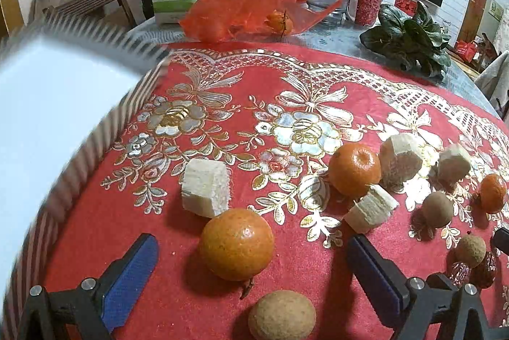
Width-wise, the mandarin comes in at 1.2 inches.
The estimated depth of the red-clothed tabletop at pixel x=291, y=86 from the camera is 7.9 inches.
The distance from the camera to the mandarin comes out to 3.3 inches.
